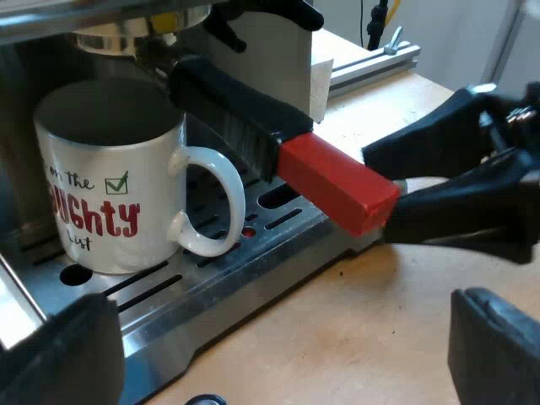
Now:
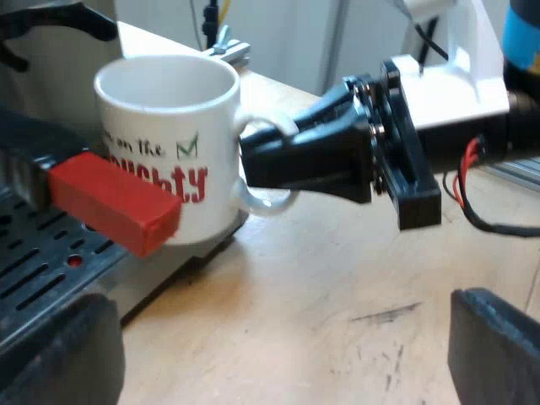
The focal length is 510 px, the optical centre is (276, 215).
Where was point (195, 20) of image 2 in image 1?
[362, 20]
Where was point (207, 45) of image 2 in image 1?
[368, 45]
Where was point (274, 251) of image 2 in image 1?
[428, 258]
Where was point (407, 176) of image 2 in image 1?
out of view
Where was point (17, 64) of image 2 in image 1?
[236, 45]
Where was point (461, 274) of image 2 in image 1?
out of view
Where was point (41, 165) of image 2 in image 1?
[277, 139]
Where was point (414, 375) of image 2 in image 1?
out of view
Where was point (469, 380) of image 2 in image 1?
on the gripper
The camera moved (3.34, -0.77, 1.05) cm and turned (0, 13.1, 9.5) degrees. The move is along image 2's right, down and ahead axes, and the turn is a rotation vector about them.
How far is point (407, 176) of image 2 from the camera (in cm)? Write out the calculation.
Same point in image 1: out of view, so can't triangulate
Depth by eye ≈ 24.6 cm
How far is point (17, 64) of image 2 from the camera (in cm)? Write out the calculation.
Same point in image 1: (236, 45)
Lens distortion: small
Corrected for the turn = (236, 45) rotated by (0, -13.1, -9.5) degrees = (85, 56)
Shift in x = 85 − 17 = 68 px
Pixels from centre = 85 − 276 = -191 px
Depth = (focal length × move right − pixels from centre × move ahead) ÷ shift = (510 × 3.34 − (-191) × 1.05) ÷ 68 = (1703.4 − (-200.55)) ÷ 68 = 1903.95 ÷ 68 = 28.0 cm
